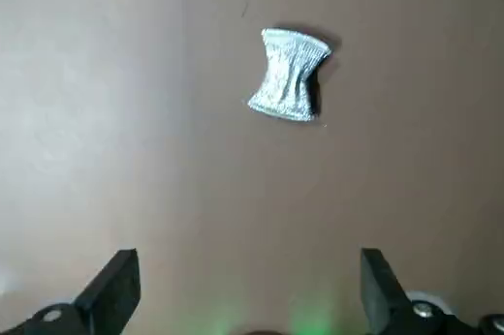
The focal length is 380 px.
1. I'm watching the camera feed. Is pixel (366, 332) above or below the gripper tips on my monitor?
In the photo, pixel (366, 332) is below the gripper tips.
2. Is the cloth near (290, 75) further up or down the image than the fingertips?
In the image, the cloth near (290, 75) appears further up.
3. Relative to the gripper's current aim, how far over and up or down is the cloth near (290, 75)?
Move 3.0 cm right and 7.6 cm up.
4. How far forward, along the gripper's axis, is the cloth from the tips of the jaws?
36.7 cm.
